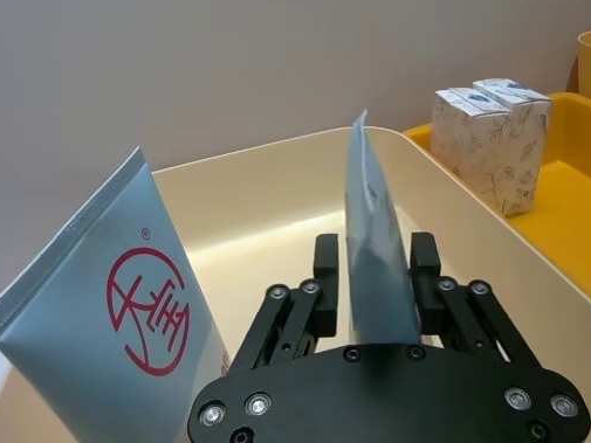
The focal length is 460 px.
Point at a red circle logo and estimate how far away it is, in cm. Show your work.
Location: (145, 290)
Opposite edges: (135, 248), (162, 376)
Apparent size = sqrt((162 - 135)**2 + (376 - 248)**2) = 131 px
Real size ~ 3.8 cm
Depth = focal length * real size / apparent size = 460 * 3.8 / 131 = 13.3 cm
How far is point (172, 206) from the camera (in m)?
0.36
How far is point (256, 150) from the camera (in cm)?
37.3
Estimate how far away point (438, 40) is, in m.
0.39
